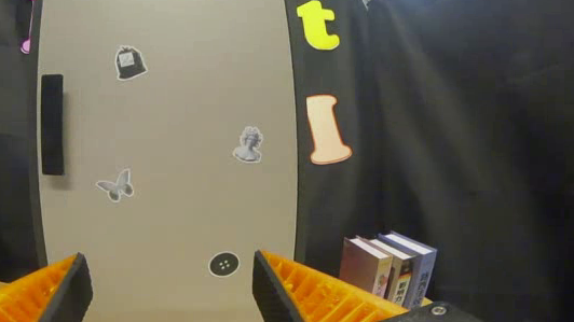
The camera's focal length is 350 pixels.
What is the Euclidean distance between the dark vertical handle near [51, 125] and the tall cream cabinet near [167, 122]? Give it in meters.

Just about 0.156 meters.

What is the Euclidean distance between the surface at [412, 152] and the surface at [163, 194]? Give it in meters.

Just about 1.071 meters.

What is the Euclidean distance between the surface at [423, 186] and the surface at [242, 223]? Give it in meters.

Just about 0.943 meters.

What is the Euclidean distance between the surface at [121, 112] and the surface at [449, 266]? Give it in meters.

Just about 1.131 meters.

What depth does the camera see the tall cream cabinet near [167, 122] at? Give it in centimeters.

Around 43.3 centimeters.

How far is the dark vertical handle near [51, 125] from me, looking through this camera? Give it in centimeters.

Roughly 37.7 centimeters from the viewpoint.

